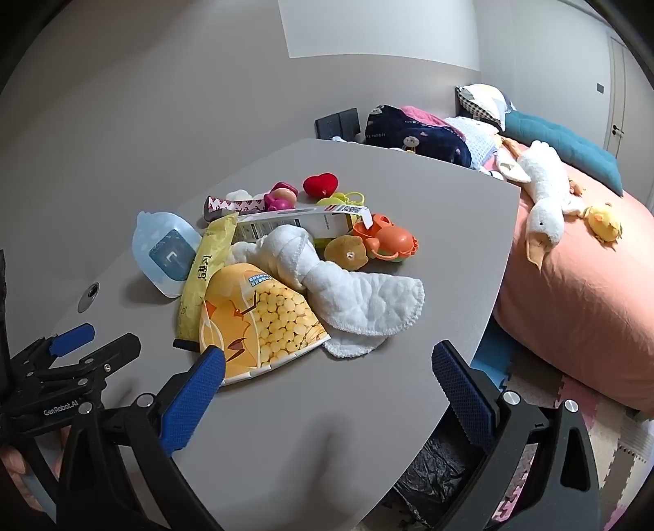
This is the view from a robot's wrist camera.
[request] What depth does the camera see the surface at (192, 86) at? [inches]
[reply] approx. 11.9 inches
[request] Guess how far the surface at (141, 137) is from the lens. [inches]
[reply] approx. 11.2 inches
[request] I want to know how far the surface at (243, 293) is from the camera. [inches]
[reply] approx. 7.2 inches
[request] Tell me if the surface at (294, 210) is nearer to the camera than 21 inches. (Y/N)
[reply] Y
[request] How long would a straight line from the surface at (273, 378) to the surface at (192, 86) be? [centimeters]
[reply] approx. 48.1 centimeters
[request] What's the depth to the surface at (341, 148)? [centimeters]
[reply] approx. 47.3 centimeters
